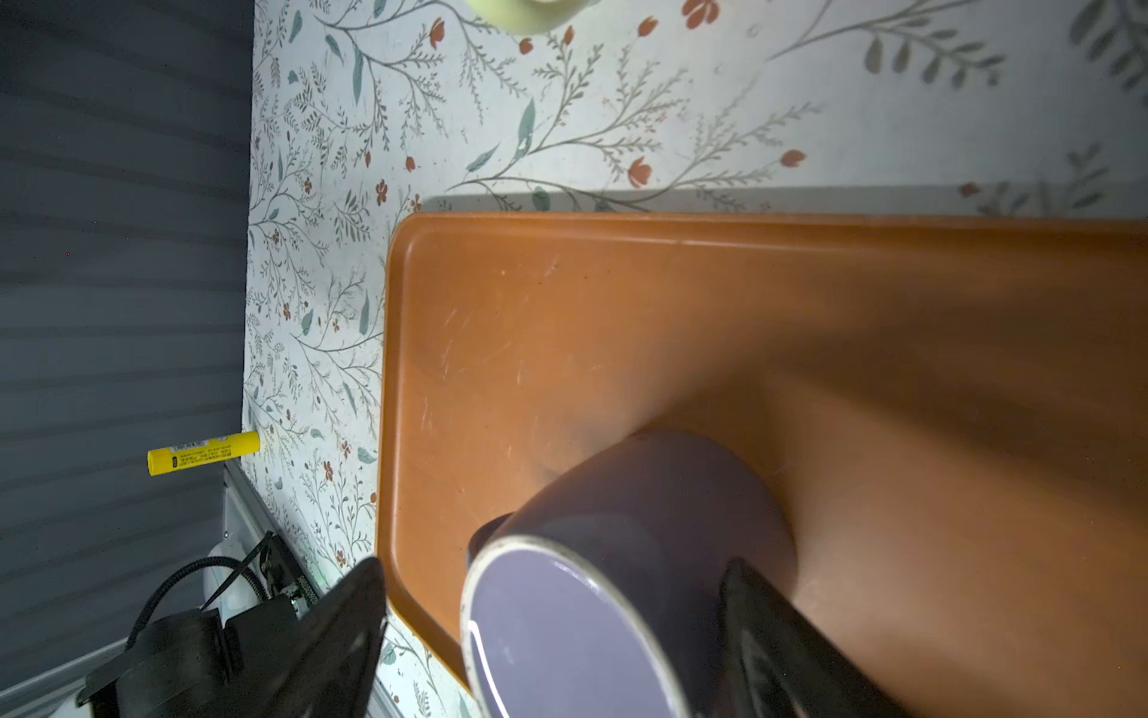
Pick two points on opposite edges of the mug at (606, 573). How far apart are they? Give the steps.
True size ≈ 11.0 cm
Edges: (467, 573), (794, 573)
Size in the image = 794 − 467 = 327 px
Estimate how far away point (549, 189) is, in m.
0.205
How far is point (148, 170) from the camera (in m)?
0.457
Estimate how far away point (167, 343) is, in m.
0.518
